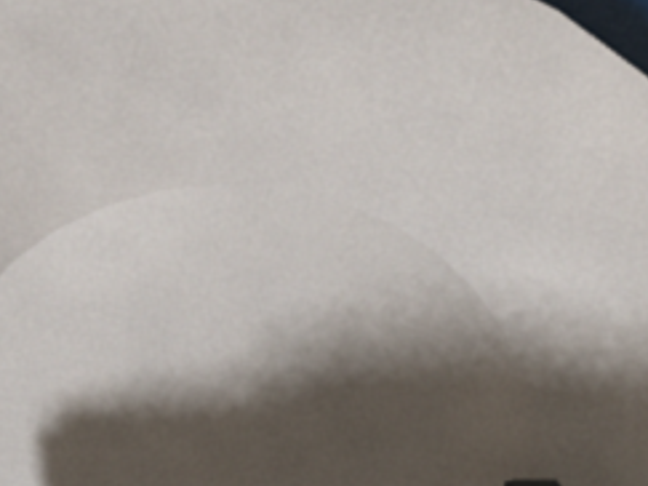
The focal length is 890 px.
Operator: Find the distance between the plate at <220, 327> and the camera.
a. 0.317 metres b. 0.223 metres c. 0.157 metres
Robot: c.
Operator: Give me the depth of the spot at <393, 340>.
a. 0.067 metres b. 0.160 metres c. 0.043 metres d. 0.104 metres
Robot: b.
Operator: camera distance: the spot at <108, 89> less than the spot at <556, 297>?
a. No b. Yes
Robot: b.
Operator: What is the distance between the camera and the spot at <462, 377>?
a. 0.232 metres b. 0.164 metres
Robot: b.
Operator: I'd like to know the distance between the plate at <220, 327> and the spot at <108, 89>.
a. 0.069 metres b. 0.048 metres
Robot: b.
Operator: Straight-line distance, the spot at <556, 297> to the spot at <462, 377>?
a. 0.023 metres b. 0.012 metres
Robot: a.
